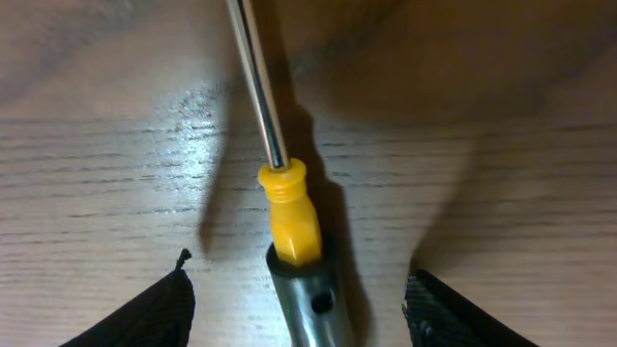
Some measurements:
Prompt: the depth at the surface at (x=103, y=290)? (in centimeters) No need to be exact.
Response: Around 12 cm.

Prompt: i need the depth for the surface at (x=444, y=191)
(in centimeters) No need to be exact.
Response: Estimated at 8 cm.

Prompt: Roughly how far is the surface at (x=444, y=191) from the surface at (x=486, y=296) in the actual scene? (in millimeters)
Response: Straight line: 42 mm.

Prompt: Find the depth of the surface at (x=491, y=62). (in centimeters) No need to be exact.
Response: It's roughly 6 cm from the lens.

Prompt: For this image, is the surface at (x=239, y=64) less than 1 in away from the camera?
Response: no

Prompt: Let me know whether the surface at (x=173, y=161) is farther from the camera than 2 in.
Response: yes

